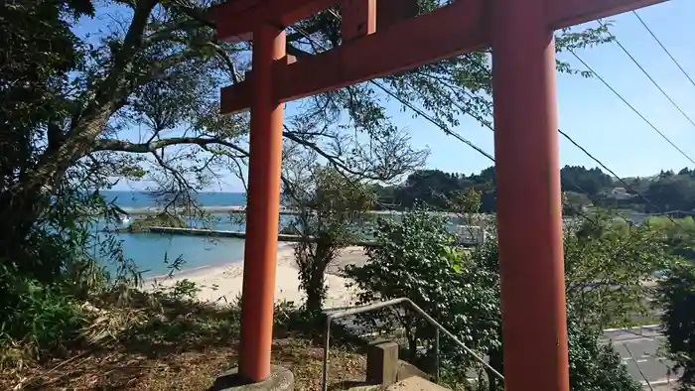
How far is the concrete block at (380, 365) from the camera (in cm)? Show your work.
Edge pixels: (382, 340), (382, 385)
True span ≈ 34.2 cm
Apparent span = 385 - 340 = 45 px
Focal length ≈ 440 px
Distance = focal length · true span / apparent span = 440 · 34.2 / 45 = 334.4 cm
